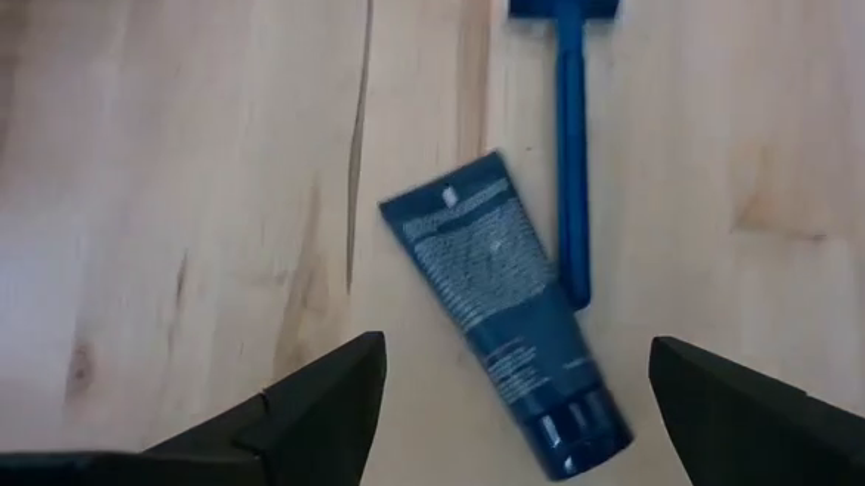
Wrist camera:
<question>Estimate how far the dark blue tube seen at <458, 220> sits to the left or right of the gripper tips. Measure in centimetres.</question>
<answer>1.7 centimetres to the left</answer>
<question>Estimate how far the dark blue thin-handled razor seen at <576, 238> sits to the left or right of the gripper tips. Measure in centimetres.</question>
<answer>2.3 centimetres to the right</answer>
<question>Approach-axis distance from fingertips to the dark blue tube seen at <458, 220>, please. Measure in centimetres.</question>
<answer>6.4 centimetres</answer>
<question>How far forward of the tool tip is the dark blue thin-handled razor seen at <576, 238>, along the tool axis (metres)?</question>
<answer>0.058 metres</answer>
